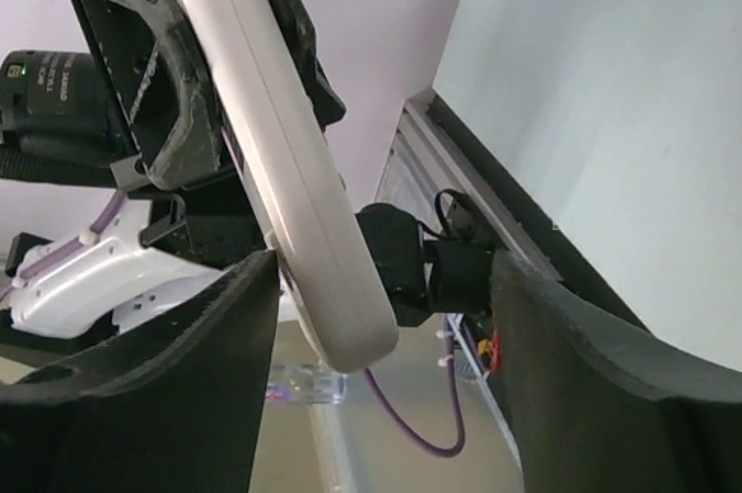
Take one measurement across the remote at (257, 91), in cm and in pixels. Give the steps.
Real size ≈ 1.7 cm
Endpoints: (223, 105), (297, 75)
Size in the image = √((297 - 223)² + (105 - 75)²) = 80 px
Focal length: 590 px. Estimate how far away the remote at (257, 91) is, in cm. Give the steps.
Depth = focal length × real size / size in the image = 590 × 1.7 / 80 = 12.5 cm
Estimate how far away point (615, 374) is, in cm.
7.3
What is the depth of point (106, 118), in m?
0.263
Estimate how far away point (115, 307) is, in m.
0.416
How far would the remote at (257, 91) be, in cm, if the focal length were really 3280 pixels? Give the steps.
Depth = focal length × real size / size in the image = 3280 × 1.7 / 80 = 69.7 cm
